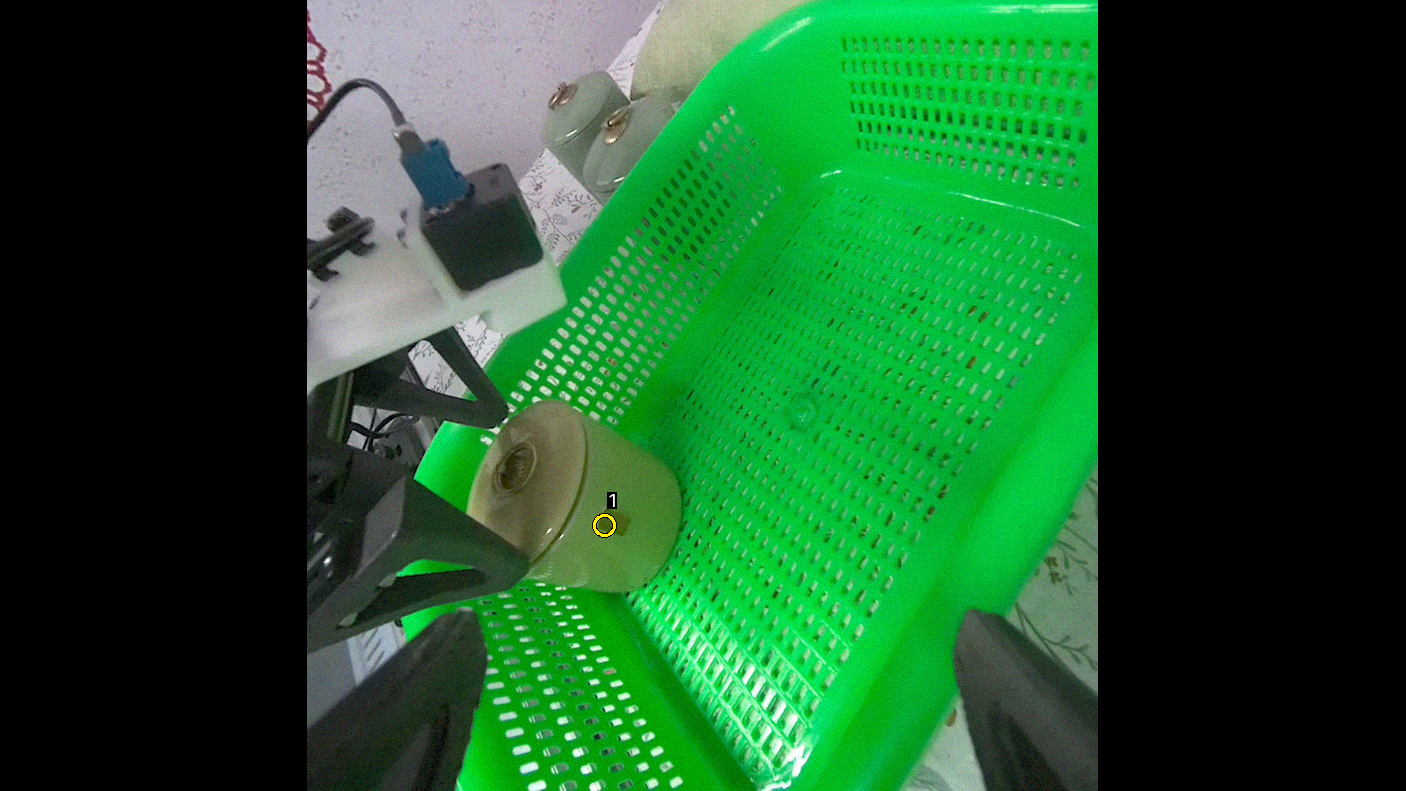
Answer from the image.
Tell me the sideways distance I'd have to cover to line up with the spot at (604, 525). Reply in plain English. My estimate is 5.6 centimetres left.
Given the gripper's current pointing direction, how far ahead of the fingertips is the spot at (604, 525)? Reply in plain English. 12.3 centimetres.
